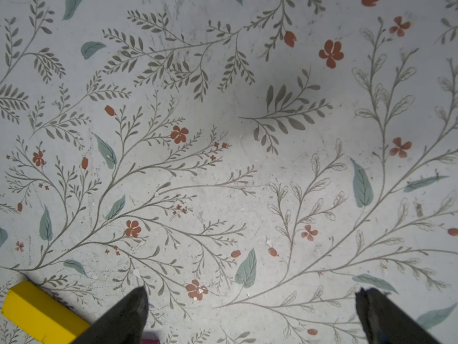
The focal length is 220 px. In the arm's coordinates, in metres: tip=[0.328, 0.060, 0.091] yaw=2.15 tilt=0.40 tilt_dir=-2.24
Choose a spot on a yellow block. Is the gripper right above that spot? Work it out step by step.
Yellow block: at (43, 318)
Spot straight below the gripper: (273, 234)
Offset right in the image ~ -0.207 m
Offset up in the image ~ -0.081 m
Image right, in the arm's axes = (cos(yaw), sin(yaw)) = (cos(2.15), sin(2.15)) = (-0.547, 0.837)
Image up, in the arm's axes = (-sin(yaw), cos(yaw)) = (-0.837, -0.547)
Move = offset right * image right + offset up * image up = -0.207 * (-0.547, 0.837) + (-0.081) * (-0.837, -0.547) = (0.181, -0.129) m
New position = tip + move = (0.328, 0.060) + (0.181, -0.129) = (0.509, -0.069) m
Distance to move = sqrt(0.181**2 + (-0.129)**2) = 0.222 m
Lined up (within 0.02 m)? 0.222 >= 0.02, so no
